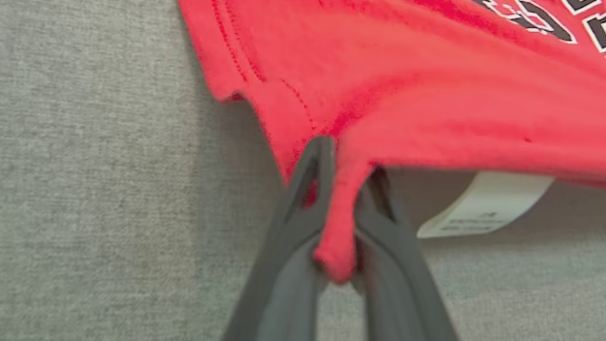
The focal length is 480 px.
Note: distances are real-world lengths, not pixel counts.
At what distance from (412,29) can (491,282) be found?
113 mm

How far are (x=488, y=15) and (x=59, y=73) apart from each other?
0.192 metres

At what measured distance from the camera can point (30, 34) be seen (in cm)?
14.5

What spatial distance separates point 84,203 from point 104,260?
1.7 cm

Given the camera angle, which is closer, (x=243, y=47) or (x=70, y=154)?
(x=70, y=154)

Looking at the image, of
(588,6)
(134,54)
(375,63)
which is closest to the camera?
(134,54)

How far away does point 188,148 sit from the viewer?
0.508 feet

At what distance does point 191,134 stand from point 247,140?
1.9cm

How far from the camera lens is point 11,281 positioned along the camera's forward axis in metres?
0.124

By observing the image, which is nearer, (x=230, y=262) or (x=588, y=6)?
(x=230, y=262)

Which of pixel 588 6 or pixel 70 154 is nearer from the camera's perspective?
pixel 70 154

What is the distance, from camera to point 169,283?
14.1 cm

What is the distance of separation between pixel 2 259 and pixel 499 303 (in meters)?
0.176

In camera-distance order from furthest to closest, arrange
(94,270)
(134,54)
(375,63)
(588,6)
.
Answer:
(588,6) > (375,63) > (134,54) > (94,270)

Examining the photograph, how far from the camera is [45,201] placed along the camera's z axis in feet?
0.436

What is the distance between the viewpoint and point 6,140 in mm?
133

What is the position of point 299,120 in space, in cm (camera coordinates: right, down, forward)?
(-0.1, -1.7, 15.5)

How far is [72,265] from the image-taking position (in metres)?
0.131

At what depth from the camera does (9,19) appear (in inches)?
5.64

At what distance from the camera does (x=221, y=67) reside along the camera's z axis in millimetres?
162

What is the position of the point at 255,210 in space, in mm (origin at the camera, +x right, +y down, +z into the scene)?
(-16, 13, 158)

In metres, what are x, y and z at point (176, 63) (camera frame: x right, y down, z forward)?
(-0.044, -0.038, 0.163)

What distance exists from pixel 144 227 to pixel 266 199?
0.040 metres
